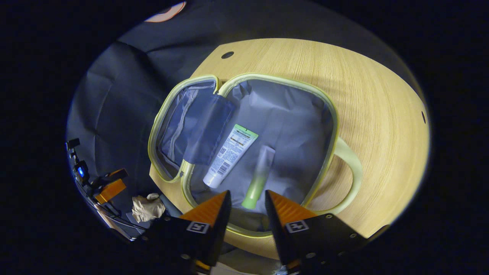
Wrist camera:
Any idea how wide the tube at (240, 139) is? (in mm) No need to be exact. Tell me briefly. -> Roughly 44 millimetres.
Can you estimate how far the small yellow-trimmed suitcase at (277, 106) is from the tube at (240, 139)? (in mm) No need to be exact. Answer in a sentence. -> The distance is about 108 millimetres.
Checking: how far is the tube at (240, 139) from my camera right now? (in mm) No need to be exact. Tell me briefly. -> Close to 245 millimetres.
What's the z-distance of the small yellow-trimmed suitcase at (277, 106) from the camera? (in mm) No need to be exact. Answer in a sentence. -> It's roughly 232 millimetres from the lens.
